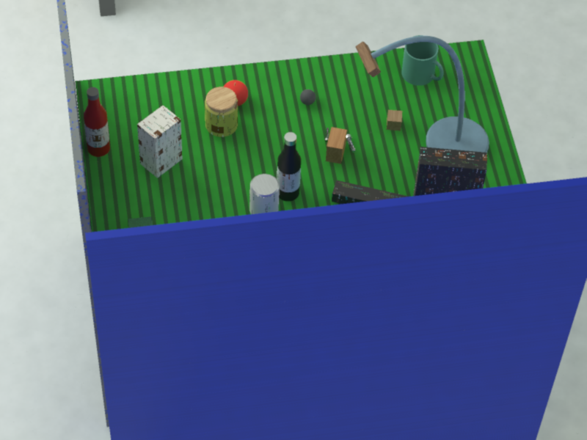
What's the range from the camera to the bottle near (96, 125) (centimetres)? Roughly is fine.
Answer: Close to 426 centimeters.
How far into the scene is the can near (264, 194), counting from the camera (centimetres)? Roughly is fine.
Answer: 417 centimeters.
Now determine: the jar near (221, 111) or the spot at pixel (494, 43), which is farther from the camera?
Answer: The spot at pixel (494, 43), it's more distant.
